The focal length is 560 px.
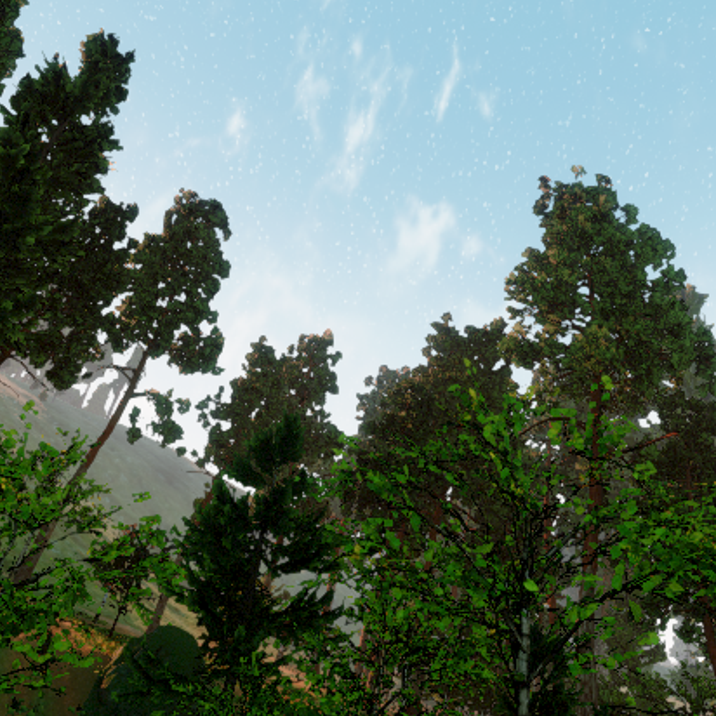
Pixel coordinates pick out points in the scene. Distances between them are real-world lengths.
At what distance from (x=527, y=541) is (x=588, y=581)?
4915 millimetres

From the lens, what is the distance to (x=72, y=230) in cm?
3091

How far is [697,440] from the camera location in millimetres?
45479

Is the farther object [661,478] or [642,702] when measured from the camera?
[642,702]

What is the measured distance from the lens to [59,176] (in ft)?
104

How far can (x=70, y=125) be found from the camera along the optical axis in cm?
3482

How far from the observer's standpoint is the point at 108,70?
36.4 metres

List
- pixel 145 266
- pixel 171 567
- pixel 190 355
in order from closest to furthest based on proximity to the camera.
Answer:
pixel 171 567, pixel 145 266, pixel 190 355

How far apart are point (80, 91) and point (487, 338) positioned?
4378 centimetres

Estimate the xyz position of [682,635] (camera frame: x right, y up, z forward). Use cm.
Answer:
(2178, -1846, 3924)

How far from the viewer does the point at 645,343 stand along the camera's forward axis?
44.4 m

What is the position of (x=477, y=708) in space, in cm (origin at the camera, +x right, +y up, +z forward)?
(893, -2616, 4394)

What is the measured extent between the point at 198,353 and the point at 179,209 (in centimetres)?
1232

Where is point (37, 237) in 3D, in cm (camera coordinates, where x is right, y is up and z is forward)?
(-1805, 689, 3051)

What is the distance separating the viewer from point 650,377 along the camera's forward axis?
4554 centimetres

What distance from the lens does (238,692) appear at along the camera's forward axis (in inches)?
1138

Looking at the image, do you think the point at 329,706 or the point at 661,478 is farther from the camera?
the point at 661,478

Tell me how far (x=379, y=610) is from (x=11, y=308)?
21932mm

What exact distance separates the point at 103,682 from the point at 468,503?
34979 mm

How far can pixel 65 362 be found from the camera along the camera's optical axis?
32795 mm

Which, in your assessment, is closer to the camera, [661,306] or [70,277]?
[70,277]

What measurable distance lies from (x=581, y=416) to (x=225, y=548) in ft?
188

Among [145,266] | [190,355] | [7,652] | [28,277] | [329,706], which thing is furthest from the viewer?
[190,355]
